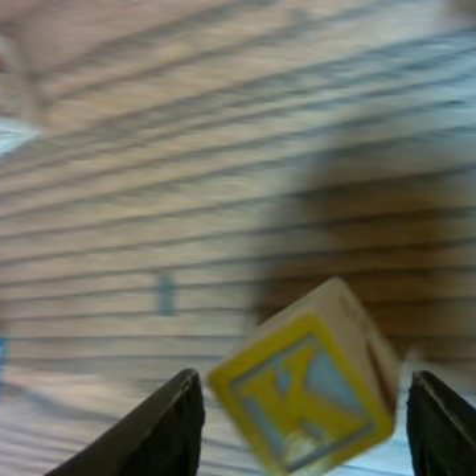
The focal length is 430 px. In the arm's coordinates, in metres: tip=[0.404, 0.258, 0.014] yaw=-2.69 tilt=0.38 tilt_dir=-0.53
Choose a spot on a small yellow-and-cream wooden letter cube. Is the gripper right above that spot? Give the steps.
Small yellow-and-cream wooden letter cube: pixel (304, 384)
Spot straight below the gripper: (302, 393)
Error right in the image ≈ 0.002 m
Error up in the image ≈ 0.006 m
Image right, in the arm's axes = (cos(yaw), sin(yaw)) = (cos(-2.69), sin(-2.69)) = (-0.900, -0.436)
Image up, in the arm's axes = (-sin(yaw), cos(yaw)) = (0.436, -0.900)
Move = error right * image right + error up * image up = 0.002 * (-0.900, -0.436) + 0.006 * (0.436, -0.900) = (0.001, -0.006) m
New position = tip + move = (0.404, 0.258) + (0.001, -0.006) = (0.405, 0.252) m
Length of the move = sqrt(0.001^2 + (-0.006)^2) = 0.006 m
Lined up (within 0.02 m)? 0.006 < 0.02, so yes
